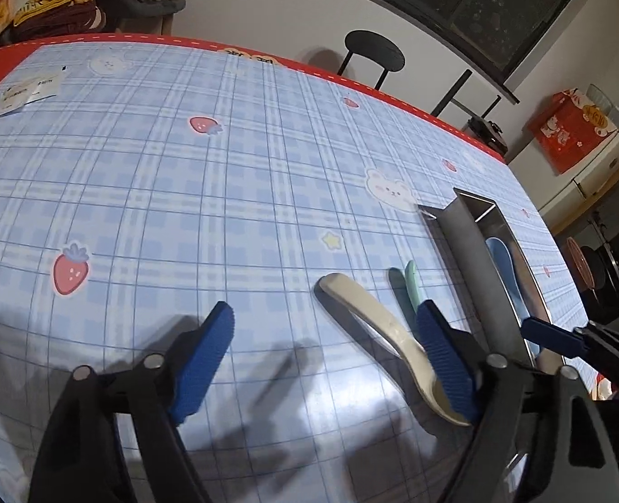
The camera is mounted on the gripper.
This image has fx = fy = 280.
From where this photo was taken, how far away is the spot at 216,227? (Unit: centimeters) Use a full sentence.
In camera coordinates, the spot at 216,227 has a depth of 16.7 centimetres.

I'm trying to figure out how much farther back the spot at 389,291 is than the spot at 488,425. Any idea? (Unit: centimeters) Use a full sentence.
Measured from the camera, the spot at 389,291 sits behind the spot at 488,425 by 15.1 centimetres.

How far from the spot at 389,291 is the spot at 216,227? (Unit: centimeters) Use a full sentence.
Taking depth into account, the spot at 216,227 and the spot at 389,291 are 12.7 centimetres apart.

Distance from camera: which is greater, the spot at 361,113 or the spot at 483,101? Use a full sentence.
Comparing how far the spot at 361,113 and the spot at 483,101 are from the camera, the farther is the spot at 483,101.

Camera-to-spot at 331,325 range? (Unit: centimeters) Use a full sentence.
From the viewpoint of this photo, the spot at 331,325 is 16.4 centimetres away.

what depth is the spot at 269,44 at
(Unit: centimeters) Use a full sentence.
The z-distance from the camera to the spot at 269,44 is 87.6 centimetres.

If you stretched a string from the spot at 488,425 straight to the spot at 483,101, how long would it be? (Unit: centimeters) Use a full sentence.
distance from the spot at 488,425 to the spot at 483,101 is roughly 179.9 centimetres

